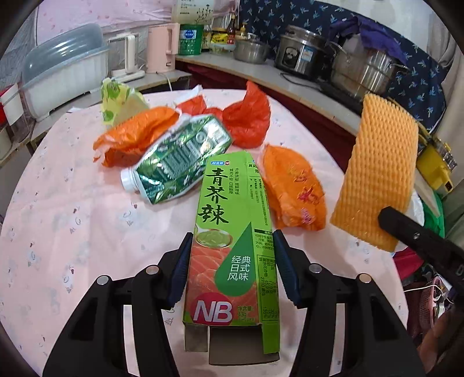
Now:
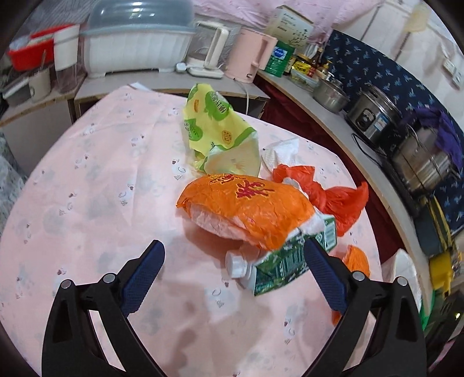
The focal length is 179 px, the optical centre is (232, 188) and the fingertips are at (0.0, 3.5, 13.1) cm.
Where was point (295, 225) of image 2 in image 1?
[164, 130]
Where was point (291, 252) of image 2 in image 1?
[168, 153]
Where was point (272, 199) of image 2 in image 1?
[138, 118]
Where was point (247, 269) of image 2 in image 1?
[133, 176]
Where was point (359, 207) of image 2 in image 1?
[254, 106]
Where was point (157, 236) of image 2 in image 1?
[86, 189]
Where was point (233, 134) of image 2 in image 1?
[124, 100]
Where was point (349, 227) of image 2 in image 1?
[265, 132]
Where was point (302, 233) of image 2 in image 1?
[174, 134]
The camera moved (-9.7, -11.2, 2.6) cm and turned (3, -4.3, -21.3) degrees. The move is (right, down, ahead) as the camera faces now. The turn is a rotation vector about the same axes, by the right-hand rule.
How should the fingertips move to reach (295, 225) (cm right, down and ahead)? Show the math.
In image 1: (164, 130)
Lens distortion: too large to triangulate
Depth by eye: about 14.9 cm
Right of the camera: about 5.6 cm
Down from the camera: about 3.3 cm
Offset = (right, down, depth) - fingertips = (5.6, 3.3, 14.9) - (0.0, 3.5, 13.1) = (5.6, -0.2, 1.8) cm
Between the fingers? no
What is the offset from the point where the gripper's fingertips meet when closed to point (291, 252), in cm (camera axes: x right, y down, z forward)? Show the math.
In image 1: (168, 153)
Lens distortion: too large to triangulate
Depth by eye: about 16.2 cm
Right of the camera: about 5.8 cm
Down from the camera: about 6.4 cm
Offset = (right, down, depth) - fingertips = (5.8, 6.4, 16.2) - (0.0, 3.5, 13.1) = (5.8, 2.9, 3.1) cm
Between the fingers? no
